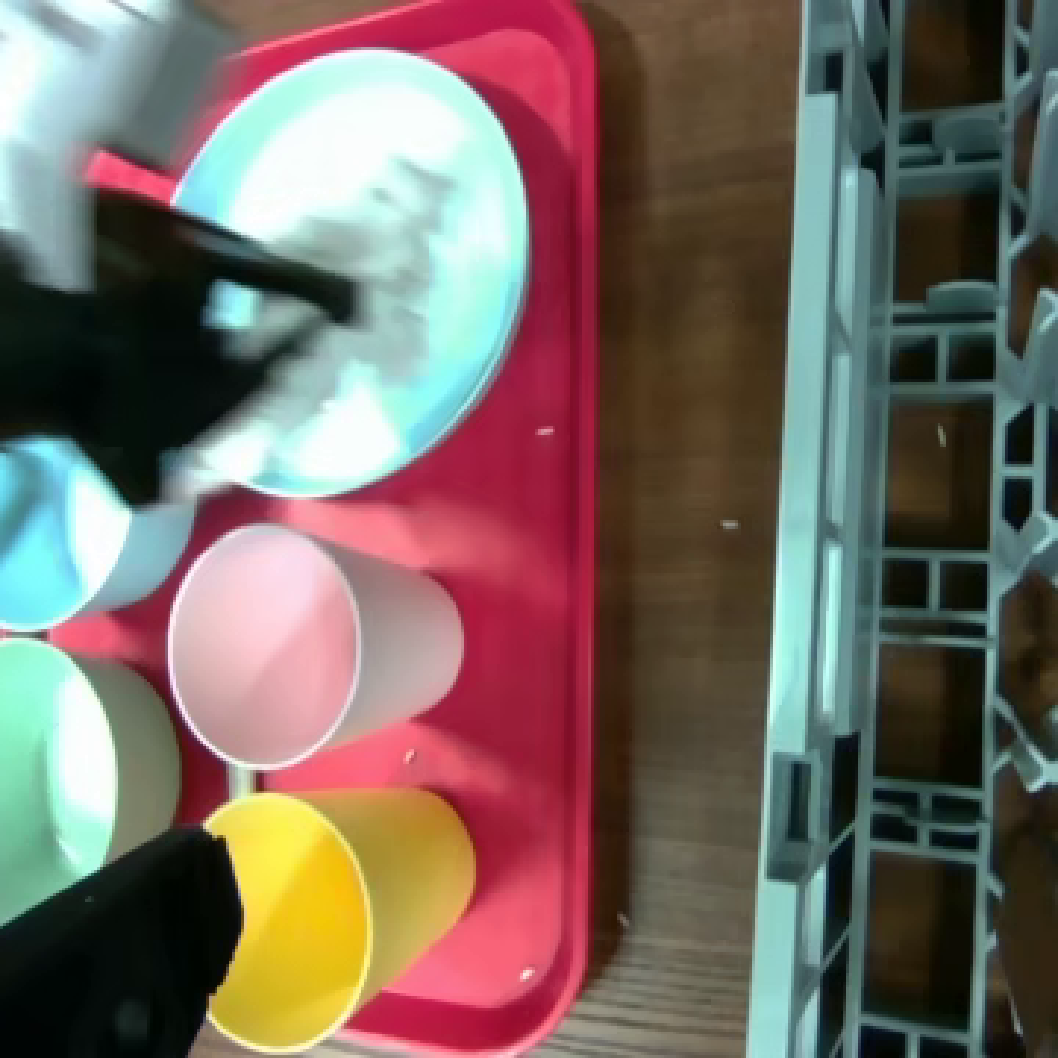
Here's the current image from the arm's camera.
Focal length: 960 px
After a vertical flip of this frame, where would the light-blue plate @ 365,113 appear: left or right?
left
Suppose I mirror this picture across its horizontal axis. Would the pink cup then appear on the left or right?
left
